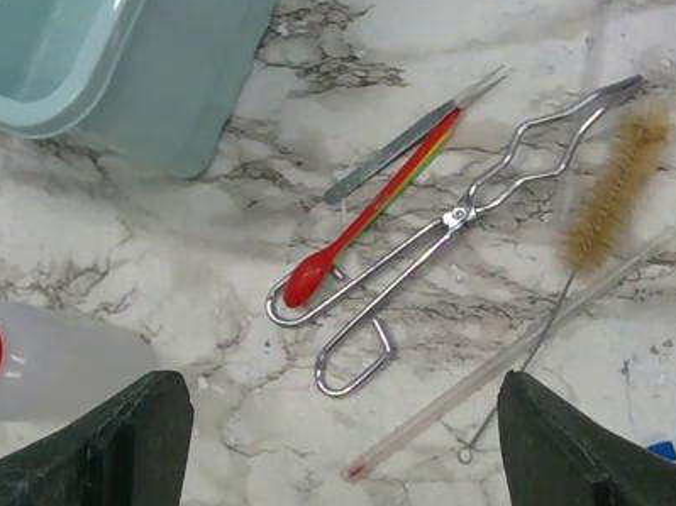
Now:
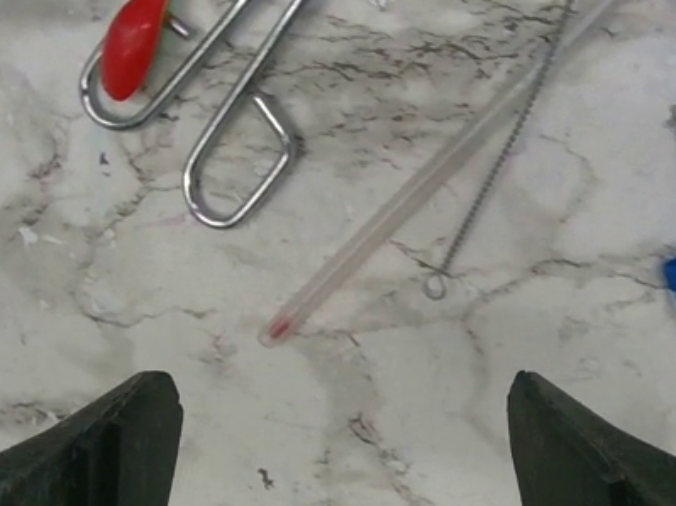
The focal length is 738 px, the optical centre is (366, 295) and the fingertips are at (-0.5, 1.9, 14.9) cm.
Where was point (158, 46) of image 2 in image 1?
[321, 282]
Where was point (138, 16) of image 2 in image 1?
[314, 263]
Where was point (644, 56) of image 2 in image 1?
[609, 329]
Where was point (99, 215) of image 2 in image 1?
[253, 378]
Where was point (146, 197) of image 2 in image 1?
[288, 370]
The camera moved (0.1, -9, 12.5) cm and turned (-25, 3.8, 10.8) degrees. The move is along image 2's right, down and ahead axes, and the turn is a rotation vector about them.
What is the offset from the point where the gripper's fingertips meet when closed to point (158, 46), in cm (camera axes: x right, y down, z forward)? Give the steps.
Same point in image 1: (321, 282)
Lens distortion: small
Corrected for the turn = (321, 282) rotated by (25, -3.8, -10.8) degrees = (228, -49)
Shift in y = -49 - 46 = -95 px
Pixels from centre = -49 - 295 = -344 px
Depth = (focal length × move down - pixels from centre × move ahead) / shift = (738 × (-9) - (-344) × 12.5) / (-95) = (-6642 - (-4300)) / (-95) = -2342 / (-95) = 24.7 cm
Right of the camera = (x - centre x) × depth / focal length = (158 - 366) × 24.7 / 738 = -7.0 cm
Down from the camera = (y - centre y) × depth / focal length = (46 - 295) × 24.7 / 738 = -8.3 cm
Offset = (right, down, depth) - fingertips = (-7.0, -8.3, 24.7) - (-0.5, 1.9, 14.9) = (-6.5, -10.2, 9.8) cm
Between the fingers? no
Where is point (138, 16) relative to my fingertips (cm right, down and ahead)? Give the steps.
Same point in image 1: (314, 263)
Lens distortion: small
Corrected for the turn = (314, 263) rotated by (25, -3.8, -10.8) degrees = (215, -71)
Shift in y = -71 - 16 = -87 px
Pixels from centre = -71 - 295 = -366 px
Depth = (focal length × move down - pixels from centre × move ahead) / shift = (738 × (-9) - (-366) × 12.5) / (-87) = (-6642 - (-4575)) / (-87) = -2067 / (-87) = 23.8 cm
Right of the camera ≈ -7.4 cm
Down from the camera ≈ -9.1 cm
Offset = (right, down, depth) - fingertips = (-7.4, -9.1, 23.8) - (-0.5, 1.9, 14.9) = (-6.9, -11.0, 8.9) cm
Between the fingers? no
